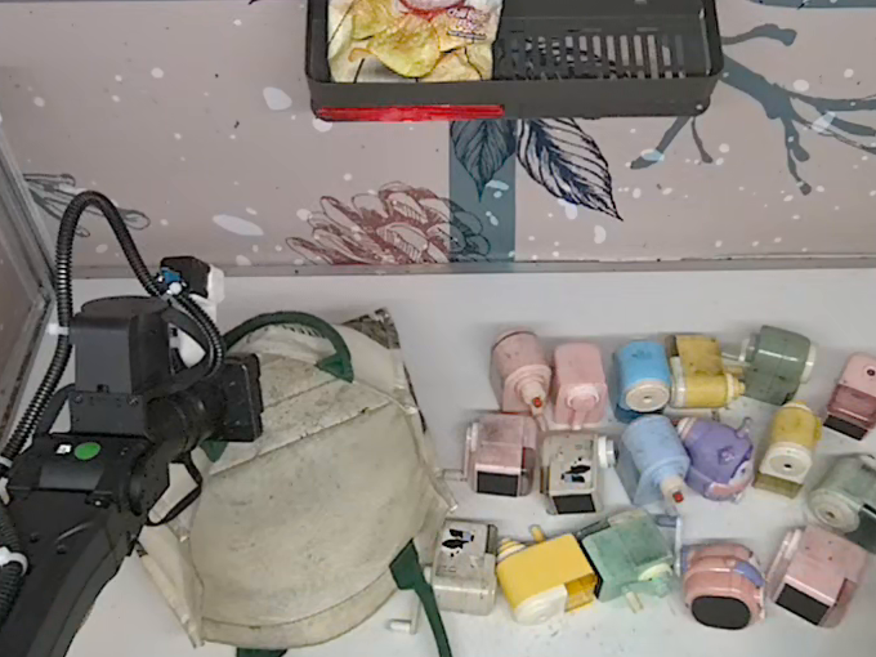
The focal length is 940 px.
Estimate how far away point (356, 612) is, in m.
0.925
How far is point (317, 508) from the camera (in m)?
1.000
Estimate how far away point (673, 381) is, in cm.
105.7
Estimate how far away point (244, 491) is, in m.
1.025
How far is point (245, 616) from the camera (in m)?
0.912
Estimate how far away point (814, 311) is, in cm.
119.5
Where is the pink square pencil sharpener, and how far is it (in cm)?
(859, 392), 103.1 cm
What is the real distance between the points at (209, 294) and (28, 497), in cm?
23.6
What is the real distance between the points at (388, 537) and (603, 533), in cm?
22.1
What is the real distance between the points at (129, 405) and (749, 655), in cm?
63.6
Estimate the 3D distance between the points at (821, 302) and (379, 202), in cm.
59.0
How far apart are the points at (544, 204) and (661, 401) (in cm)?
32.4
